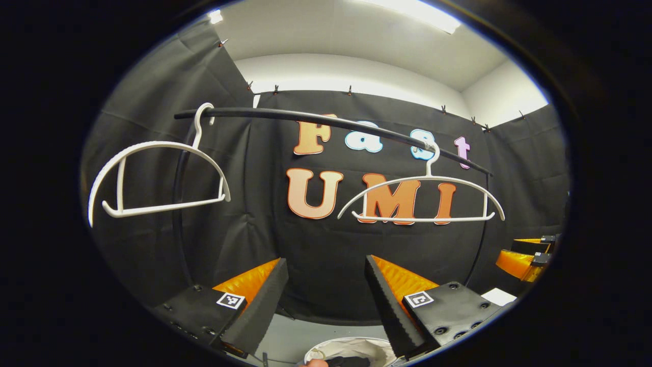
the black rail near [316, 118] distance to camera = 24.8 centimetres
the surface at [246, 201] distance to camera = 97.0 centimetres
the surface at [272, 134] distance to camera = 102.3 centimetres
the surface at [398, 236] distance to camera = 85.0 centimetres
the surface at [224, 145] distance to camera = 75.2 centimetres
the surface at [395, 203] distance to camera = 84.0 centimetres
